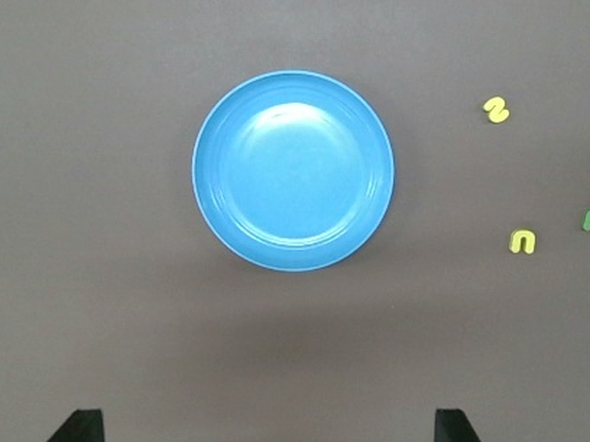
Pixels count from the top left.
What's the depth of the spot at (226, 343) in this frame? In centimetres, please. 60.7 centimetres
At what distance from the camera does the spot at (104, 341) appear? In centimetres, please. 61.2 centimetres
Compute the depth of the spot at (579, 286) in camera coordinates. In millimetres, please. 583 millimetres
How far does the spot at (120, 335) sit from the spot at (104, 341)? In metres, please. 0.019 metres
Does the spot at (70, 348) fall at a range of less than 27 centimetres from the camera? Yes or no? No
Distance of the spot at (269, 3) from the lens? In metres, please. 0.543 metres
